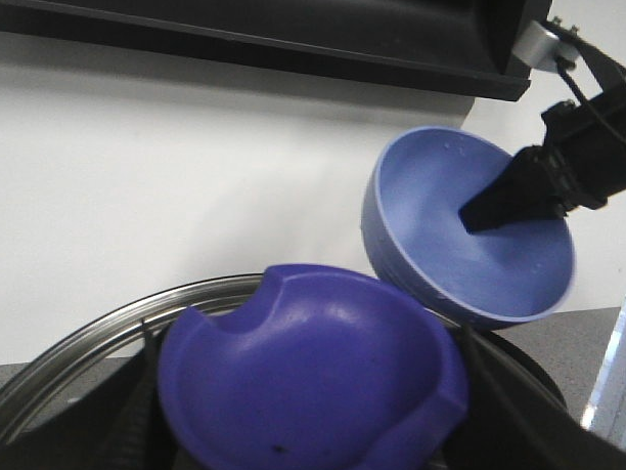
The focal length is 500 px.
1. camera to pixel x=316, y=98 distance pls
Depth: 51 cm.
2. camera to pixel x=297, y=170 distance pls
Depth: 53 cm.
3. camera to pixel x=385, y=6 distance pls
Depth: 47 cm.
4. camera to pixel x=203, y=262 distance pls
Depth: 53 cm.
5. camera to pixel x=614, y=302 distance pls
Depth: 80 cm.
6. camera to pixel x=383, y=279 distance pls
Depth: 31 cm.
